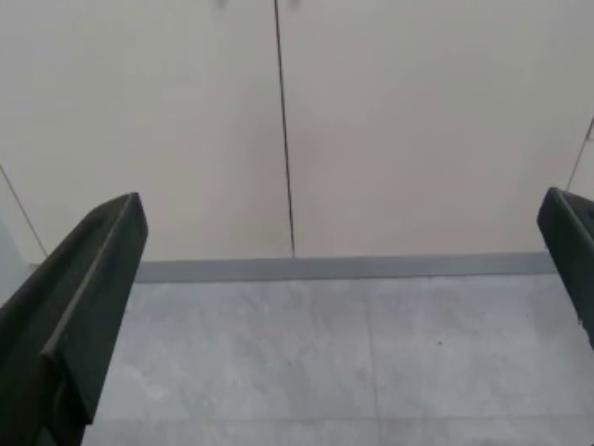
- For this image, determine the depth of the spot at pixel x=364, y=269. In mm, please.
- The spot at pixel x=364, y=269 sits about 999 millimeters away.
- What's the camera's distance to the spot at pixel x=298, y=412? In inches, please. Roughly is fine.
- Estimated at 33 inches.
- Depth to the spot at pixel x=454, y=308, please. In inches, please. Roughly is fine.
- 37 inches or so.
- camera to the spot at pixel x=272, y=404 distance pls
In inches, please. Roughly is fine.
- It's about 33 inches away.
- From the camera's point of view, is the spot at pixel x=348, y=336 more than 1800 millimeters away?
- No
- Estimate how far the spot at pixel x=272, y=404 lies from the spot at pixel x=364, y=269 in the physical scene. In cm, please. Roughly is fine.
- The distance is about 30 centimeters.
